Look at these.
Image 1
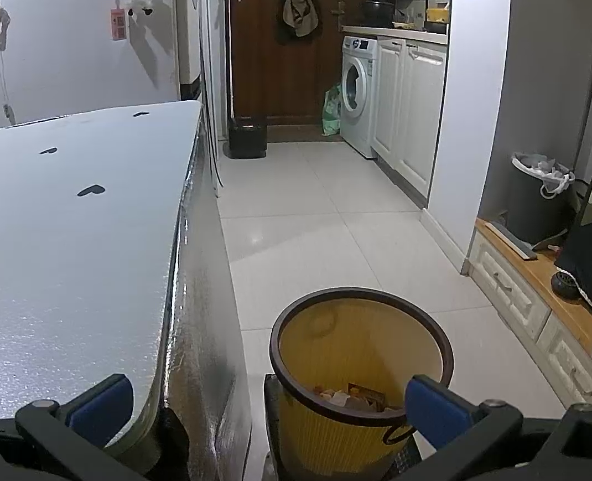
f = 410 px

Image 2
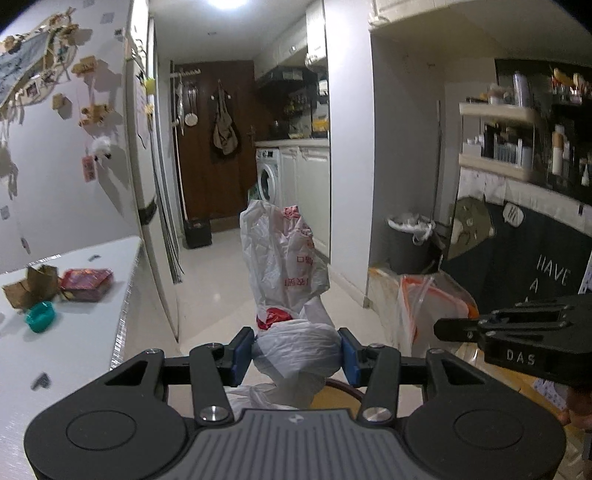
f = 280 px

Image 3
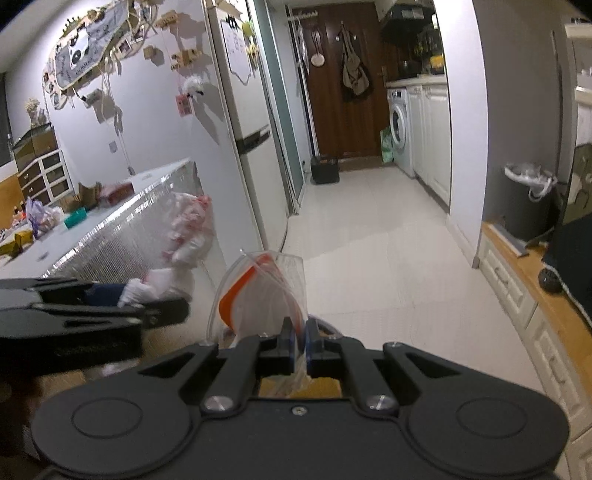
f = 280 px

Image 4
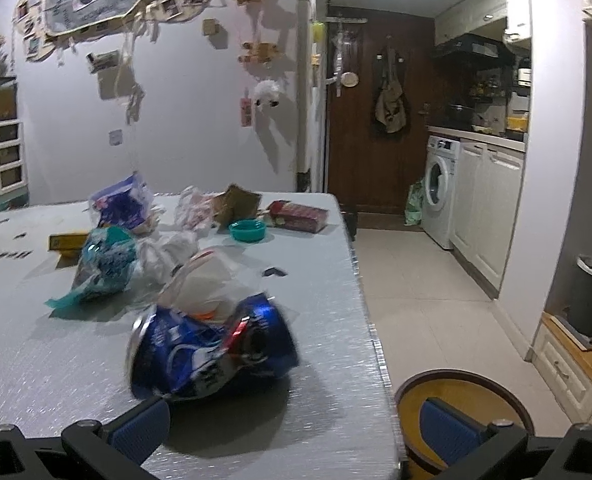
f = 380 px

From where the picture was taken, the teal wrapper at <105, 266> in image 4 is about 0.3 m away.
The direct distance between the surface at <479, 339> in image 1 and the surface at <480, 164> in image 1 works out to 0.6 m.
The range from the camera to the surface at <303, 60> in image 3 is 2.3 m.
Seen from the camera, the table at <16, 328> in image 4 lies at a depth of 0.3 m.
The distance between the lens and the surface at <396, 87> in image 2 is 1.1 m.
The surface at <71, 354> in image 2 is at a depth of 0.2 m.
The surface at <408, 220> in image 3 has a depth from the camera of 1.7 m.
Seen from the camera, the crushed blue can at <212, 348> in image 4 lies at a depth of 0.2 m.
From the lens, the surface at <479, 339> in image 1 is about 1.3 m away.
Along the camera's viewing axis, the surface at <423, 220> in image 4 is 3.1 m out.
